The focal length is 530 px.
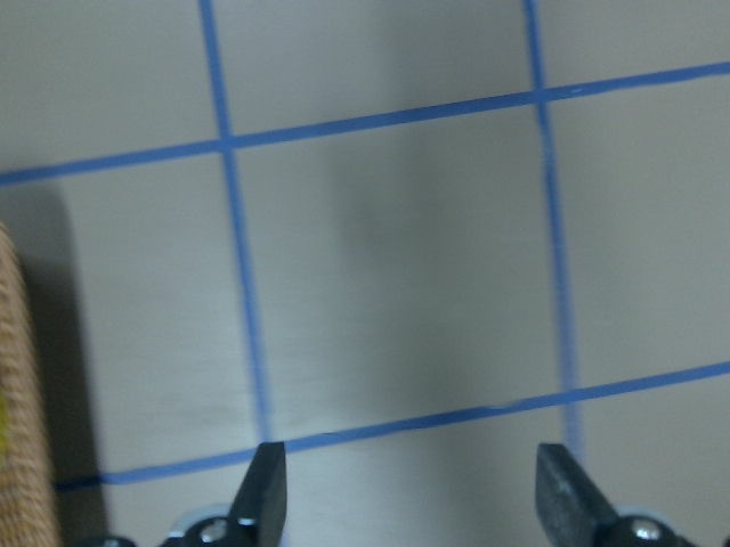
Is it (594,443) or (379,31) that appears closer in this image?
(379,31)

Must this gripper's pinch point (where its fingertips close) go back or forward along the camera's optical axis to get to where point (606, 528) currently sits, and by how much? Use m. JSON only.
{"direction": "back", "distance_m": 0.050}

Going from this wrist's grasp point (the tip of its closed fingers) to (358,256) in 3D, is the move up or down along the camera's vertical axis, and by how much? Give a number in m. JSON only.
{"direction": "up", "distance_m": 0.073}

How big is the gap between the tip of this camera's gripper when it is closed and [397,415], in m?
0.301

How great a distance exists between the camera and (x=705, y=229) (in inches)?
18.19

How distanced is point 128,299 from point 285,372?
142 mm

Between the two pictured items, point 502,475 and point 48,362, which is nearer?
point 48,362

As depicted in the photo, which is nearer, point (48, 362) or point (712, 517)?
point (48, 362)

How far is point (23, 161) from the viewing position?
1.380ft

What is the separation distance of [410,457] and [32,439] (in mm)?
289

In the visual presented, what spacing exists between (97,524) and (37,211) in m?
0.263

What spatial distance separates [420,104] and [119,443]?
37.8 centimetres

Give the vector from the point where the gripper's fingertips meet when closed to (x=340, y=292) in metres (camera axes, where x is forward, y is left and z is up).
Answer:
(0.285, 0.036, 0.043)

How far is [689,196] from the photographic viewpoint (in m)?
0.459

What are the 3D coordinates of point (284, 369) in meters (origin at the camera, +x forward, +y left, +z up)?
(0.446, 0.070, -0.080)

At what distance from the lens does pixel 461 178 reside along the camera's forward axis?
1.458ft

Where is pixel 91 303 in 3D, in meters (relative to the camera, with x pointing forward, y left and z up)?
(0.432, 0.226, -0.023)

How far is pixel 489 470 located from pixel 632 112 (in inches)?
13.11

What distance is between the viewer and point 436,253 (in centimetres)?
44.8

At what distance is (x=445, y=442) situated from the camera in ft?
1.506

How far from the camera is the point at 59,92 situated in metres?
0.417

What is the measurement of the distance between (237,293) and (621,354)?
336 millimetres

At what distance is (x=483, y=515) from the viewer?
471 millimetres

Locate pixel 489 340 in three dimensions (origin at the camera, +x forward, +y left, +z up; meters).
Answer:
(0.457, -0.105, -0.056)

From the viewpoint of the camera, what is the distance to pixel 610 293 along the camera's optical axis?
1.515 ft
